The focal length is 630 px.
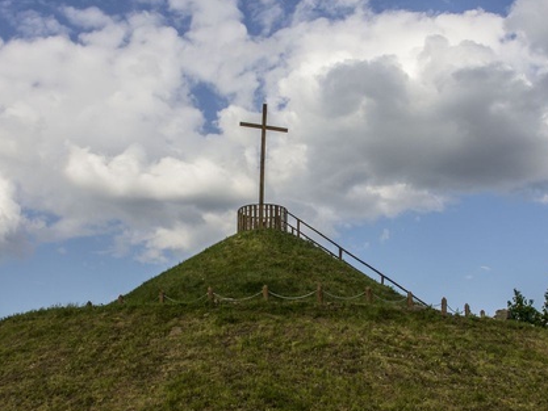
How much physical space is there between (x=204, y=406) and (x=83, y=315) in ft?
38.3

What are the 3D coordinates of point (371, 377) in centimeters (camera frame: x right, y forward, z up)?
(338, 2166, -600)

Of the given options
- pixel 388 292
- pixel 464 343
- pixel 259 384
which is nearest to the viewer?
pixel 259 384

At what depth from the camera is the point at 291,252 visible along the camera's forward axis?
35.5 meters

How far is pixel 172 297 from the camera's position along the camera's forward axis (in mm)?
31942

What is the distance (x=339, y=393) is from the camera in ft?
66.8

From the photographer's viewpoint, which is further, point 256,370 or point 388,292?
point 388,292

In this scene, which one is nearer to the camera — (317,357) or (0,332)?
(317,357)

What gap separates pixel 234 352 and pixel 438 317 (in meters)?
10.3

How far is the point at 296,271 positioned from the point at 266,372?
1146cm

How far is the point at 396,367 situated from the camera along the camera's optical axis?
2267cm

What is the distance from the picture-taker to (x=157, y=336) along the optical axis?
25.6m

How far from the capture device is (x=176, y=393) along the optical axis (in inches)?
812

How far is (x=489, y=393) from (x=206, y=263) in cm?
1818

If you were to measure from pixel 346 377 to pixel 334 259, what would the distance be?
15.6 meters

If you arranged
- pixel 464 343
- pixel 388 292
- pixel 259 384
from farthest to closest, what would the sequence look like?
1. pixel 388 292
2. pixel 464 343
3. pixel 259 384

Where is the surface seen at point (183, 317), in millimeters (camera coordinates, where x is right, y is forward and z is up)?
(-3921, 27170, -4868)

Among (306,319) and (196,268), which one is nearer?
(306,319)

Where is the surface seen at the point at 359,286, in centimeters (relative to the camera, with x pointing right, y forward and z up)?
(443, 3253, -427)

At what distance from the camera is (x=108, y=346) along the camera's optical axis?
83.5 feet

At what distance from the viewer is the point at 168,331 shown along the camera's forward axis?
2595 cm

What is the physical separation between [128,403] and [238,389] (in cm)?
368

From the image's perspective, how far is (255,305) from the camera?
2780 cm
